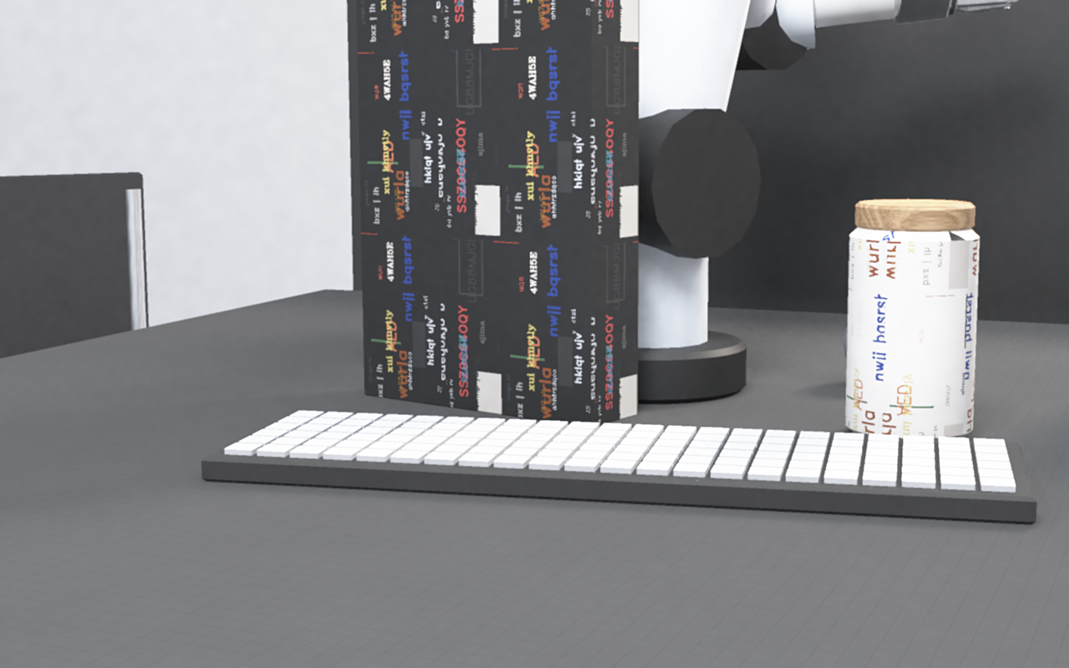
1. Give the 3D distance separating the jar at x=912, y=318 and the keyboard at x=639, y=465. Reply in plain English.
roughly 21 cm
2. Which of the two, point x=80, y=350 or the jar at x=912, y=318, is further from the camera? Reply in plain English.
Point x=80, y=350 is further.
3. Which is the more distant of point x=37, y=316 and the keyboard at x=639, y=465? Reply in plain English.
Point x=37, y=316.
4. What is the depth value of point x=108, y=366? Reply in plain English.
The depth is 126 cm.
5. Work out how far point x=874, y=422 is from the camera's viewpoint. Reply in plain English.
It's 96 cm away.
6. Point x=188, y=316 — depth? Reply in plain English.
Approximately 489 cm.
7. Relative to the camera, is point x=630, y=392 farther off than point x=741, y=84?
No.
